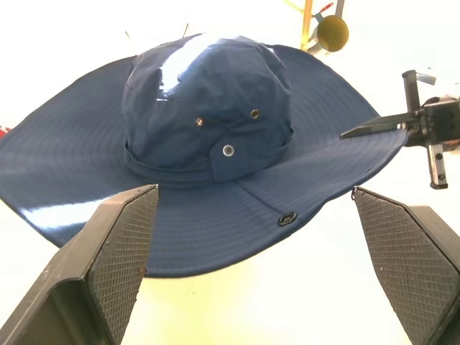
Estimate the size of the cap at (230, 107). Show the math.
Physical size ≈ 13.1 cm
Edge pixels: (124, 114), (289, 104)
Size in pixels = √((289 − 124)² + (114 − 104)²) = 165 px
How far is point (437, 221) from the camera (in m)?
0.070
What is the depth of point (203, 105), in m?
0.198
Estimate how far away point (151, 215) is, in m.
0.094
